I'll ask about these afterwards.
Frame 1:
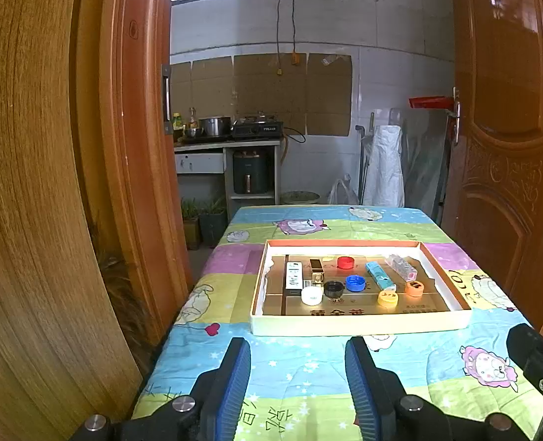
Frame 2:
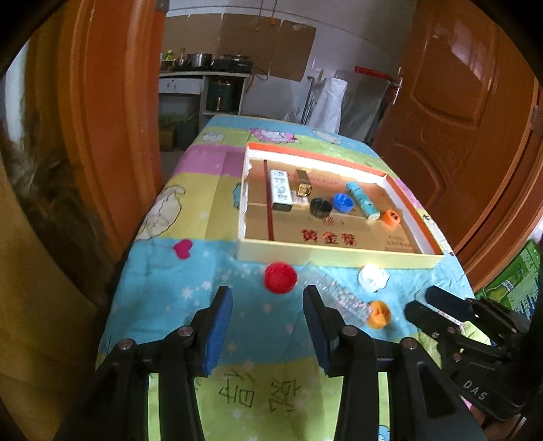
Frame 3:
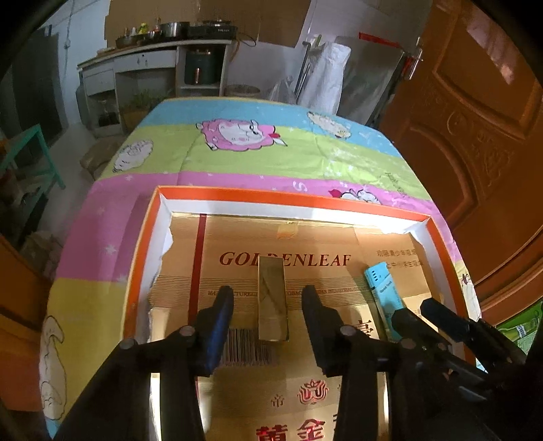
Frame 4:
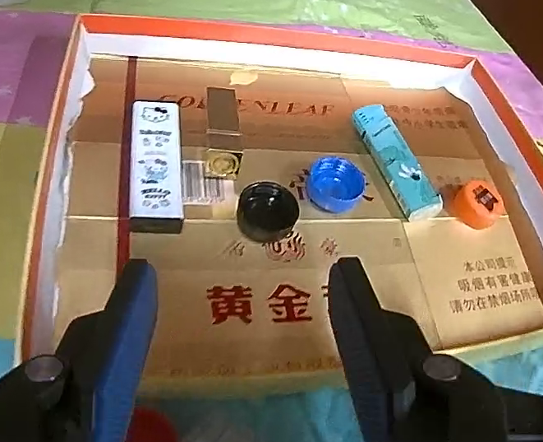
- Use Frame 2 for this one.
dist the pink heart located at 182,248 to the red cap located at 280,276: 10.1 cm
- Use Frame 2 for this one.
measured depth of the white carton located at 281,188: 27.5 cm
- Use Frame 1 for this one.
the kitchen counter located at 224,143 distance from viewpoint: 182.3 cm
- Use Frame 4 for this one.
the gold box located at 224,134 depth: 25.5 cm
